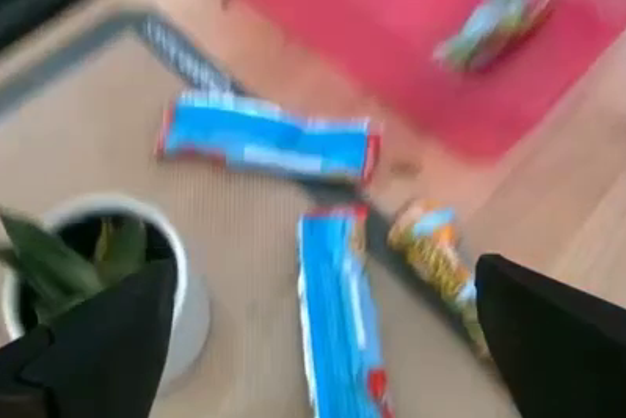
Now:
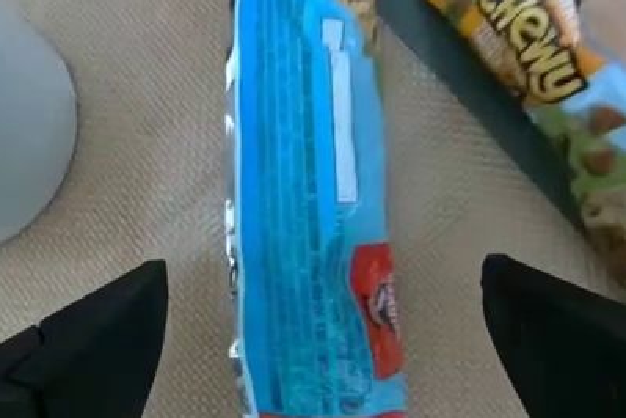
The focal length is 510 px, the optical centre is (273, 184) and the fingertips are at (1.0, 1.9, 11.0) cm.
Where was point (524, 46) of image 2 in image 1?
[435, 270]
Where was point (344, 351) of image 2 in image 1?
out of view
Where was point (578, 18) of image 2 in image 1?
[455, 257]
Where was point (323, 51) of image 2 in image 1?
[345, 274]
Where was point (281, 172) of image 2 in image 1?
[331, 337]
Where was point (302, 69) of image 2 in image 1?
[335, 285]
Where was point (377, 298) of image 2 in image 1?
[382, 397]
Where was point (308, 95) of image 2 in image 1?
[340, 297]
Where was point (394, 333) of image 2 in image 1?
[392, 415]
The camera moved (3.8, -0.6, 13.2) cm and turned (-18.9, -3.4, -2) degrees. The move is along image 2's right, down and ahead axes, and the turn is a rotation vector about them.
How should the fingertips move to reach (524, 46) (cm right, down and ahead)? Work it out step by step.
Same point in image 1: (435, 270)
Lens distortion: small
With the camera's turn undone = (435, 270) rotated by (18.9, 3.4, 2) degrees = (469, 107)
Disparity in y = 107 − 46 = 61 px
Pixels from centre = 107 − 184 = -77 px
Depth = (focal length × move down − pixels from centre × move ahead) / disparity = (510 × (-0.6) − (-77) × 13.2) / 61 = (-306 − (-1016.4)) / 61 = 710.4 / 61 = 11.6 cm
Right of the camera = (x − centre x) × depth / focal length = (524 − 273) × 11.6 / 510 = 5.7 cm
Down from the camera = (y − centre y) × depth / focal length = (46 − 184) × 11.6 / 510 = -3.1 cm
Offset = (right, down, depth) − fingertips = (5.7, -3.1, 11.6) − (1.0, 1.9, 11.0) = (4.7, -5.0, 0.6) cm
If I closed now, would that point be between the fingertips? no
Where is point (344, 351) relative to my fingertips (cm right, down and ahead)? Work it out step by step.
Same point in image 1: out of view, so can't triangulate
Depth by eye ≈ 10.8 cm
Right of the camera = (x − centre x) × depth / focal length = (344 − 273) × 10.8 / 510 = 1.5 cm
Down from the camera = (y − centre y) × depth / focal length = (351 − 184) × 10.8 / 510 = 3.5 cm
Offset = (right, down, depth) − fingertips = (1.5, 3.5, 10.8) − (1.0, 1.9, 11.0) = (0.5, 1.6, -0.2) cm
If I closed now, would that point be between the fingertips? maybe
